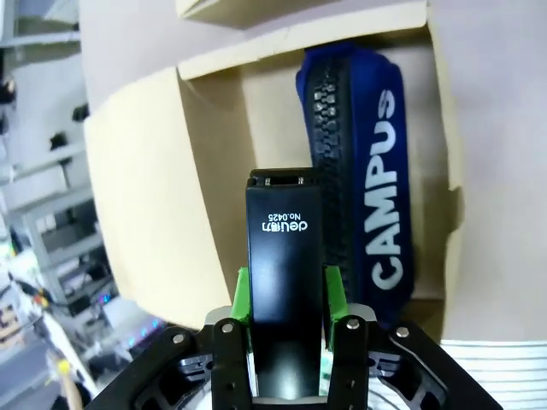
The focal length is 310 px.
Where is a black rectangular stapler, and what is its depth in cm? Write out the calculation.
Position in the image: (284, 248)
Edges: (249, 283), (322, 282)
Size in the image = √((322 − 249)² + (283 − 282)²) = 73 px
Real size ≈ 2.7 cm
Distance = focal length × real size / size in the image = 310 × 2.7 / 73 = 11.5 cm
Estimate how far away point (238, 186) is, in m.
0.287
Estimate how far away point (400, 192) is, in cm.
21.9
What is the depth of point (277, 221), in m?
0.114
